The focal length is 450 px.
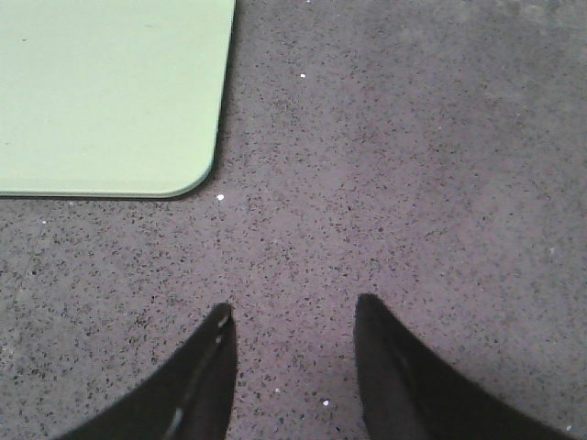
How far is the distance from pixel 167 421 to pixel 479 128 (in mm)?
357

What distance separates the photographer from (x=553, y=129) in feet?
1.20

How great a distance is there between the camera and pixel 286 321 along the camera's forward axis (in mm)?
279

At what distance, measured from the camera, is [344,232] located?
1.028ft

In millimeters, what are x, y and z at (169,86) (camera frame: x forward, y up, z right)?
(390, 106, -105)

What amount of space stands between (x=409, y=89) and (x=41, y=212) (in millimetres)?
306

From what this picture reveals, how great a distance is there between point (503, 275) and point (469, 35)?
9.80 inches

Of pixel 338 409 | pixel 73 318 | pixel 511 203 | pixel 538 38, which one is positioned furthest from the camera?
pixel 538 38

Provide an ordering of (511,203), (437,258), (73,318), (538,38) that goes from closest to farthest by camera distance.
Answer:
(73,318), (437,258), (511,203), (538,38)

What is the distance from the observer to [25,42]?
42.2 centimetres

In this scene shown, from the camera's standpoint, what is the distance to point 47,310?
0.28 meters

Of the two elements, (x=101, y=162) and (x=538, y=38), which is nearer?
(x=101, y=162)

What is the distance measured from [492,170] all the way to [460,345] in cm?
14.1

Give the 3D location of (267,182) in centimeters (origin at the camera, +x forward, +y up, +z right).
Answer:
(33.7, 2.0, -1.8)

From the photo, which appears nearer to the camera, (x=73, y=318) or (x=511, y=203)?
(x=73, y=318)

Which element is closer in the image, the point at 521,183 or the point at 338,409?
the point at 338,409

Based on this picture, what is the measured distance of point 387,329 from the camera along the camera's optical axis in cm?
9.3

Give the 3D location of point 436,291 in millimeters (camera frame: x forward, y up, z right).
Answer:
(290, -52, 93)

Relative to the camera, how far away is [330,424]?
0.813 feet

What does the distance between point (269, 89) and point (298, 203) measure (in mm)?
121

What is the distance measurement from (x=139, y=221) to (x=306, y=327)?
0.457 feet

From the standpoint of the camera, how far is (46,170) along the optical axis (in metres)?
0.34

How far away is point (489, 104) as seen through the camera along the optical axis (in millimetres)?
380
